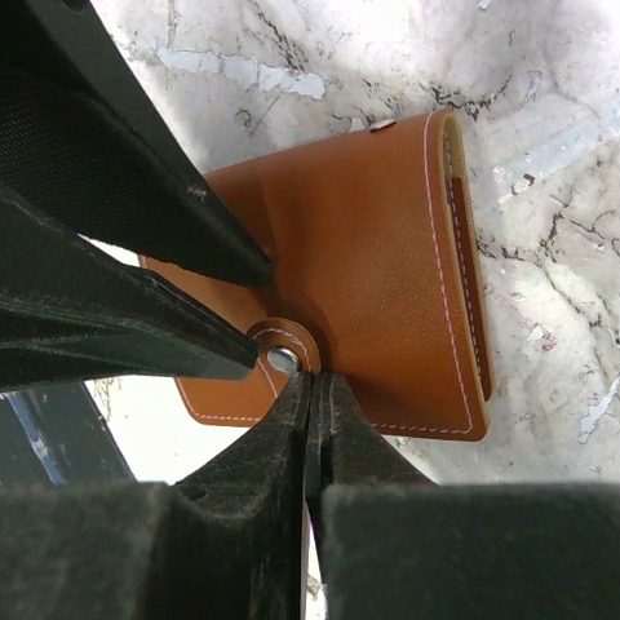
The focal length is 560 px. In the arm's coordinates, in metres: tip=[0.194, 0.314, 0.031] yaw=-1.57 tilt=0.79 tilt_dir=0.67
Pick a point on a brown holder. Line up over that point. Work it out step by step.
Brown holder: at (349, 203)
Spot straight below the gripper: (355, 359)
Error right in the picture ≈ 0.010 m
Error up in the picture ≈ 0.047 m
Picture right, in the arm's axes = (cos(yaw), sin(yaw)) = (cos(-1.57), sin(-1.57)) = (0.001, -1.000)
Picture up, in the arm's axes = (-sin(yaw), cos(yaw)) = (1.000, 0.001)
Move = error right × picture right + error up × picture up = 0.010 × (0.001, -1.000) + 0.047 × (1.000, 0.001) = (0.047, -0.010) m
Goal = tip + move = (0.194, 0.314) + (0.047, -0.010) = (0.241, 0.304) m
Distance to move = √(0.047² + (-0.010)²) = 0.048 m
Lined up already (within 0.02 m)? 0.048 ≥ 0.02, so no
